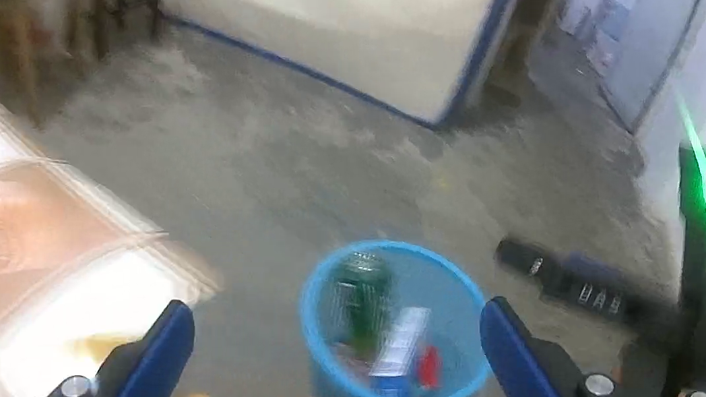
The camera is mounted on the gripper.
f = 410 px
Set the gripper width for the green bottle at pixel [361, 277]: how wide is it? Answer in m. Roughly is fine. 0.07 m.
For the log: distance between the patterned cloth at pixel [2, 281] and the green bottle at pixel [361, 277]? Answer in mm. 424 mm.
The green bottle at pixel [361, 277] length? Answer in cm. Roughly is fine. 14 cm.
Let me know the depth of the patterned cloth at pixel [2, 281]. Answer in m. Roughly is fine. 0.12 m.
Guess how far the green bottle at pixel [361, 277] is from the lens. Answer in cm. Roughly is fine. 50 cm.
